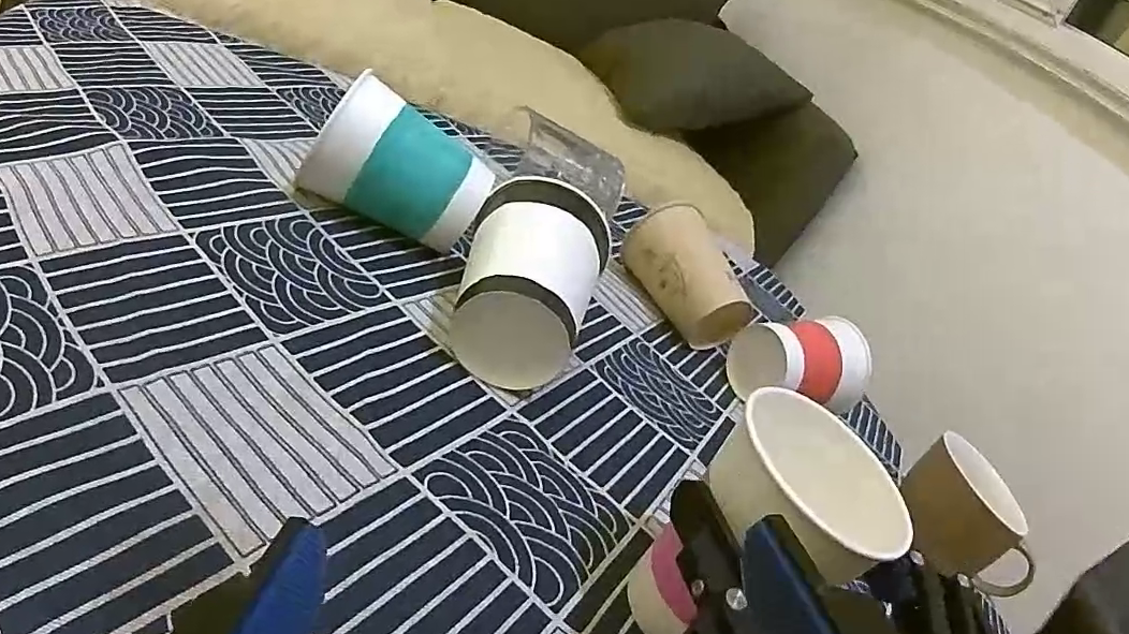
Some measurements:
Q: Need the brown cup @ x=675, y=254's length.
Options: 10 centimeters | 21 centimeters
A: 10 centimeters
Q: What's the camera's distance to the teal-banded cup @ x=377, y=158?
Options: 31 centimeters | 59 centimeters | 112 centimeters
A: 31 centimeters
Q: Can I get the width of the brown cup @ x=675, y=254?
Options: 6 centimeters | 9 centimeters
A: 6 centimeters
Q: If you stretched a string from the brown cup @ x=675, y=254 straight to the teal-banded cup @ x=377, y=158, how long would it be?
Options: 22 centimeters | 82 centimeters | 42 centimeters
A: 22 centimeters
